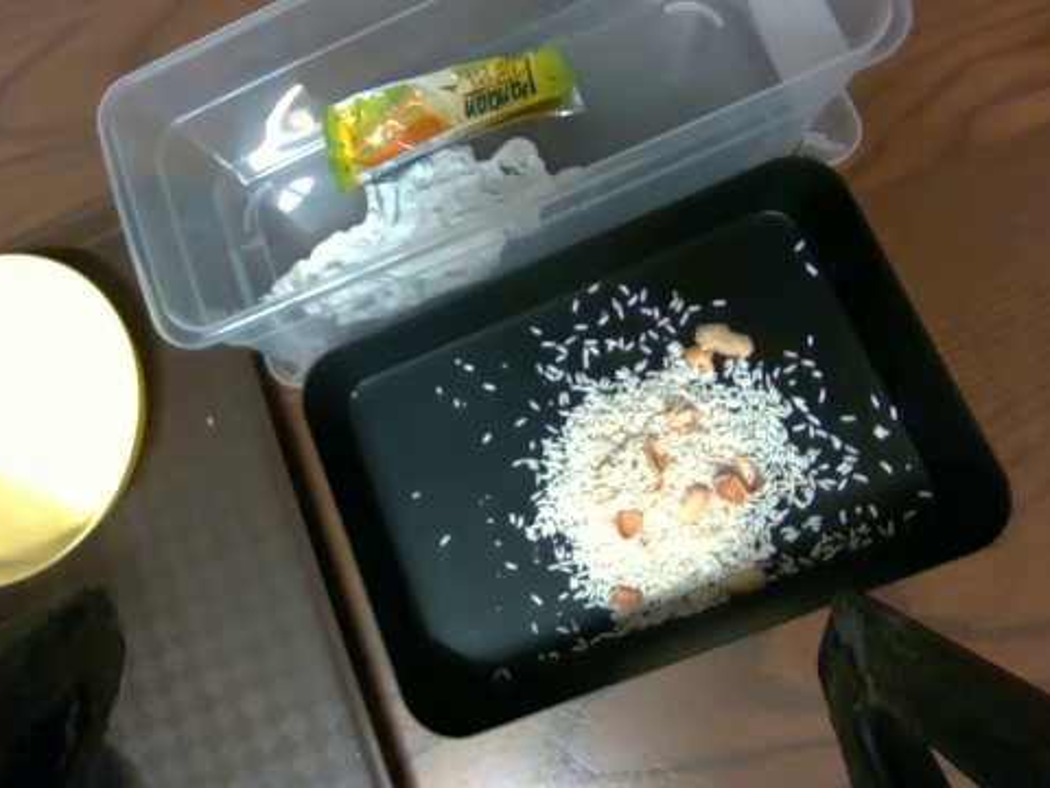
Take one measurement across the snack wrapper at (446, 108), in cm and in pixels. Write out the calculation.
Real size ~ 13.2 cm
Edge pixels: (329, 151), (566, 65)
Apparent size = sqrt((566 - 329)**2 + (151 - 65)**2) = 252 px
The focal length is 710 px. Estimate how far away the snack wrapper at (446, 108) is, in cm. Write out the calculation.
Distance from the camera = focal length * real size / apparent size = 710 * 13.2 / 252 = 37.2 cm
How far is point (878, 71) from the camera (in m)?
0.364
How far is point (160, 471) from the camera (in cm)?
39.2
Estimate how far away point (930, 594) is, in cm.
32.2
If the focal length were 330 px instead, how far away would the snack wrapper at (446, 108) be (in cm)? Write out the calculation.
Distance from the camera = focal length * real size / apparent size = 330 * 13.2 / 252 = 17.3 cm
